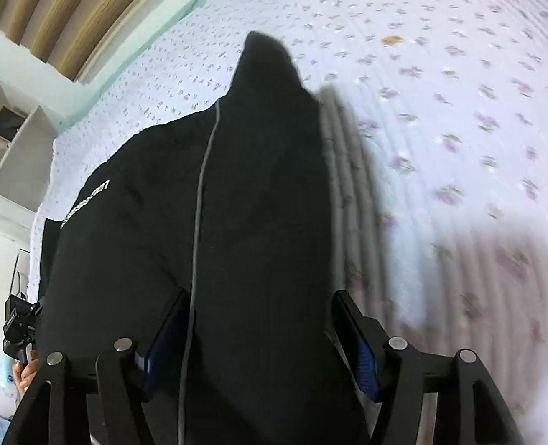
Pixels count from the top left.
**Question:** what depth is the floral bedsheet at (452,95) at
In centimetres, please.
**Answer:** approx. 14.4 cm

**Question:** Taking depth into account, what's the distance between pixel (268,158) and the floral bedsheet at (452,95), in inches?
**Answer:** approx. 6.0 in

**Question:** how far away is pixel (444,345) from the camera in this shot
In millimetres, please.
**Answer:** approx. 101 mm

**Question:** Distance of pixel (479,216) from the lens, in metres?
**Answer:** approx. 0.114 m

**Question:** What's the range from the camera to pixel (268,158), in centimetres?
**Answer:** approx. 15.8 cm

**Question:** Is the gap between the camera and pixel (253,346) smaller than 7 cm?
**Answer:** no

